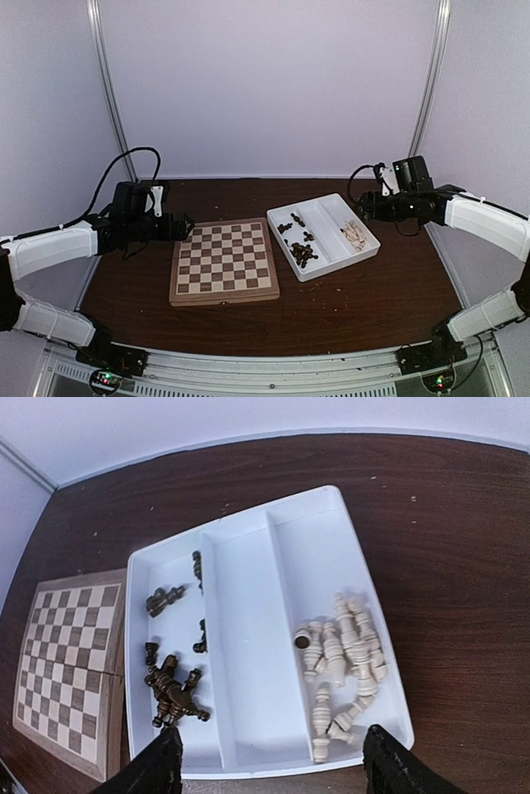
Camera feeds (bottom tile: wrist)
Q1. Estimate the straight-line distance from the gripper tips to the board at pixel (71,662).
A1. 367 millimetres.

